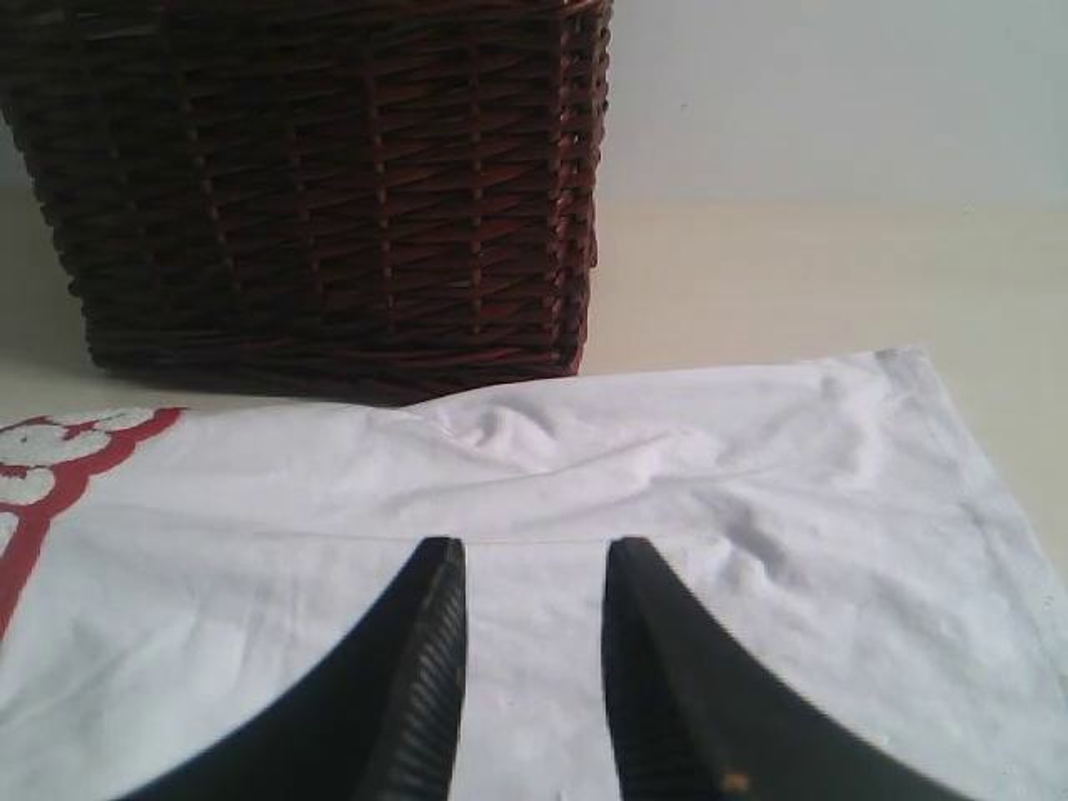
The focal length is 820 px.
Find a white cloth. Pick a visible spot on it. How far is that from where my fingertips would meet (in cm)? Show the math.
Where the fingertips would meet: at (528, 587), depth ~ 12.0 cm
White cloth: at (825, 501), depth ~ 38.5 cm
Forward = object depth - fingertip depth = 38.5 - 12.0 = 26.5 cm
Right of the fingertips ~ 13.7 cm
Down from the fingertips ~ 3.0 cm
Straight-line distance = sqrt(forward**2 + right**2 + down**2) = sqrt(26.5**2 + 13.7**2 + 3.0**2) = 30.0 cm
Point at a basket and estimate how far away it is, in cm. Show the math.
Position in the image: (312, 196)
Opposite edges: (39, 200), (591, 200)
Size in pixels = 591 - 39 = 552 px
Physical size ~ 27.0 cm
Depth = focal length * physical size / size in pixels = 820 * 27.0 / 552 = 40.1 cm
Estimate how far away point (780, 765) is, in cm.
6.5
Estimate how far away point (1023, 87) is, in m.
0.61
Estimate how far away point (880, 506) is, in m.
0.38
